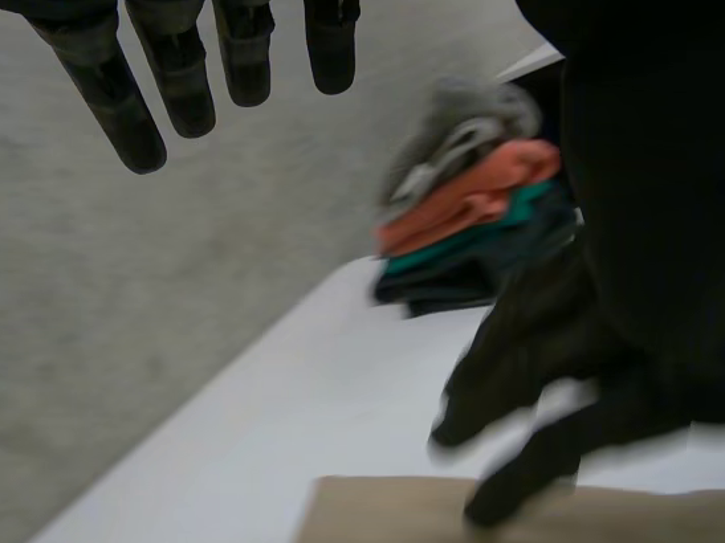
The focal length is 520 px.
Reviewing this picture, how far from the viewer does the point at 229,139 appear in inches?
33.94

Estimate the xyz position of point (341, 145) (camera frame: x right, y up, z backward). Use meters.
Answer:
(-0.045, 0.261, -1.085)

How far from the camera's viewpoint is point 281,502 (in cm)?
42.7

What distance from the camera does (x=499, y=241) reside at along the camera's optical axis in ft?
1.966

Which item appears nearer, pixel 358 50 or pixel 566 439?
pixel 566 439

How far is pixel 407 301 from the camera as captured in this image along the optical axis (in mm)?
641

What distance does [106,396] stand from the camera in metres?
0.646

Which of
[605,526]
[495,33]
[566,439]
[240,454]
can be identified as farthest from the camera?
[495,33]

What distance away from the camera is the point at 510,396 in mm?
215

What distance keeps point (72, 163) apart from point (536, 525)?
0.659 metres

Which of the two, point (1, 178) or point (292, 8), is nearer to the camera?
point (1, 178)

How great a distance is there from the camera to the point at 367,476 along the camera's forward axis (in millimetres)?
408

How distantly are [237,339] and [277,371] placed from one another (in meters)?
0.156

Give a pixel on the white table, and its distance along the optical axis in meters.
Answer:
(255, 457), 0.508 meters

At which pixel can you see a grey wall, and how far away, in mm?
[43, 311], 605 mm

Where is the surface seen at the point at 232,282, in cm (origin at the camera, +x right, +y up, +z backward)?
(-20.7, -1.8, -82.3)

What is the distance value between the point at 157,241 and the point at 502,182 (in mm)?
474

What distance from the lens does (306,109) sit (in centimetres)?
101.8

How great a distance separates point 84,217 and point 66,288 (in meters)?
0.094
